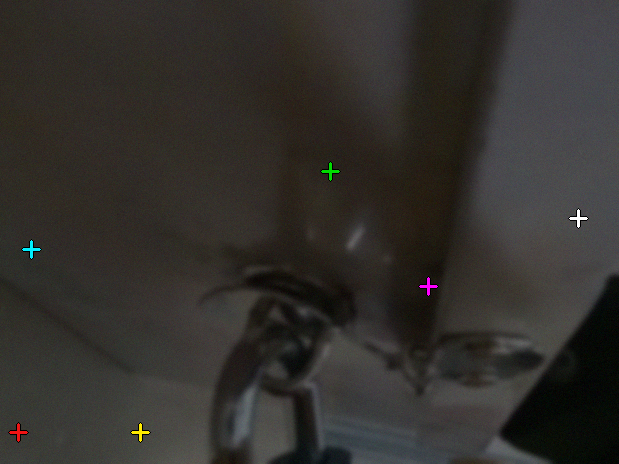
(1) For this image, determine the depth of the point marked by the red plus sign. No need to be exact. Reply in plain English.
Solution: The camera depth at the point marked by the red plus sign is 16 centimetres.
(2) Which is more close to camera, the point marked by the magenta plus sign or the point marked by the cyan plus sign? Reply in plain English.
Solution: Comparing how far the point marked by the magenta plus sign and the point marked by the cyan plus sign are from the camera, the nearer is the point marked by the magenta plus sign.
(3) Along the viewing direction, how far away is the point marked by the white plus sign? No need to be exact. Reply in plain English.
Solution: The point marked by the white plus sign is at a depth of 6 centimetres.
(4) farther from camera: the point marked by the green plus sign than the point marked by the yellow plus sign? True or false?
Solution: false
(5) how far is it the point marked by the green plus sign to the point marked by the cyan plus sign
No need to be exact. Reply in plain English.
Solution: Between the point marked by the green plus sign and the point marked by the cyan plus sign, the distance is 6 centimetres.
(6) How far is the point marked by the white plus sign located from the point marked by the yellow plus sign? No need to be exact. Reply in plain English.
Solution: From the point marked by the white plus sign to the point marked by the yellow plus sign it is 18 centimetres.
